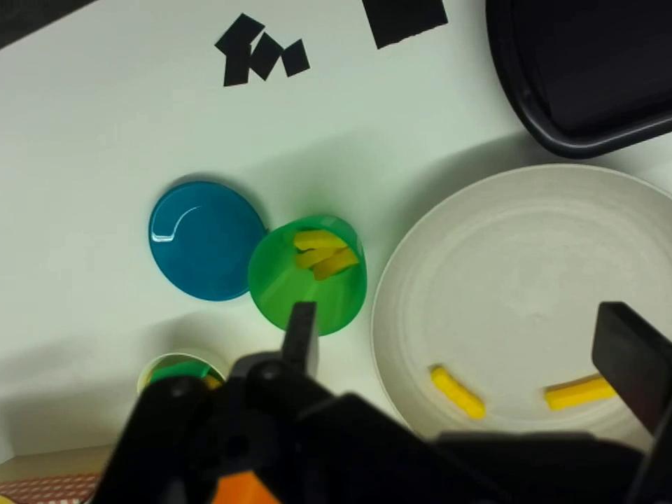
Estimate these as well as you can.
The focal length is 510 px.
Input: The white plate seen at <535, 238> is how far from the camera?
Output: 36.8 cm
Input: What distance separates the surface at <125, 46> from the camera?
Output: 38.0 cm
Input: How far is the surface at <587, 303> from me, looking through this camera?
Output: 37.7 cm
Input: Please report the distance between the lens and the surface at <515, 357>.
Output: 39.8 cm
